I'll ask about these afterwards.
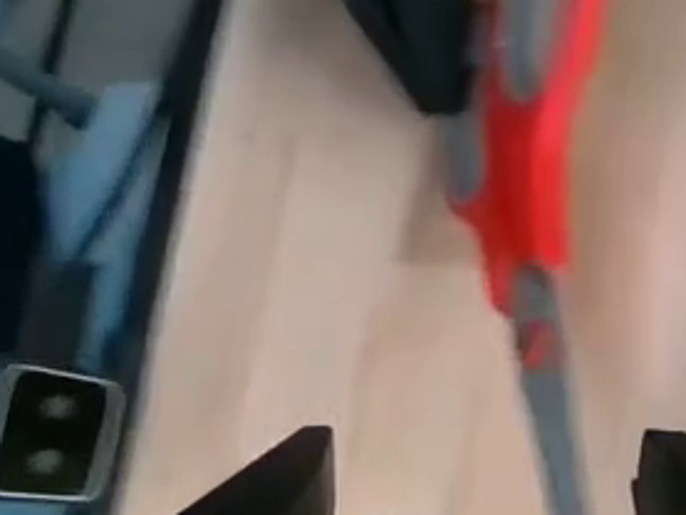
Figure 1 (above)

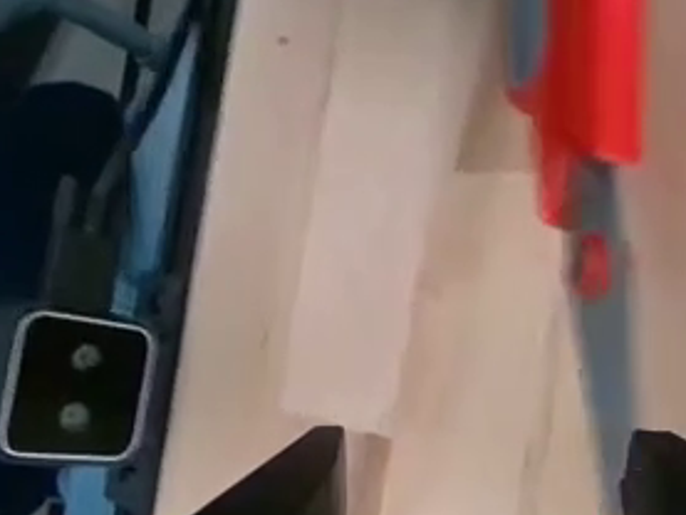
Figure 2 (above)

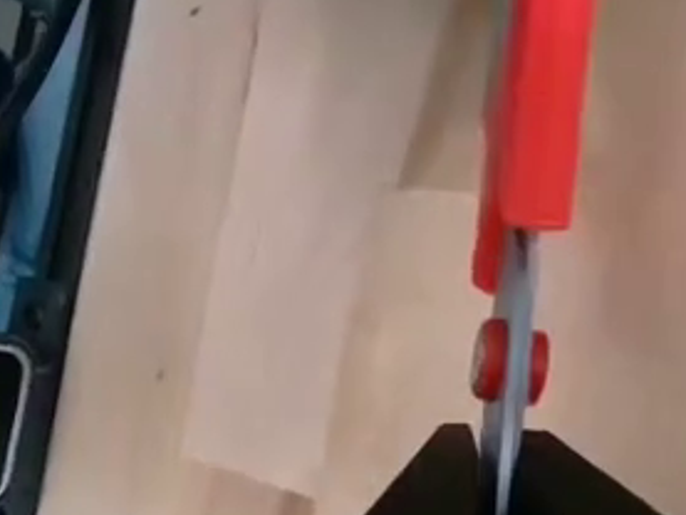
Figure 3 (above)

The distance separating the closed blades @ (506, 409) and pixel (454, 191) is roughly 78 mm.
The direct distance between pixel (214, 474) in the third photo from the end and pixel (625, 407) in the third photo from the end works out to 142 mm.
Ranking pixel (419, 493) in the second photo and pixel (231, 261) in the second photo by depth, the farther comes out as pixel (231, 261) in the second photo.
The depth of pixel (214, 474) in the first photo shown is 273 mm.
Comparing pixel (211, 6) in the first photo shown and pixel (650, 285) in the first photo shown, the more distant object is pixel (211, 6) in the first photo shown.
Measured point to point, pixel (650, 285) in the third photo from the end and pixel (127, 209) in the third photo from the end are 209 mm apart.
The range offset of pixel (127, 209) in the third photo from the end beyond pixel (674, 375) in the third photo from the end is 136 mm.
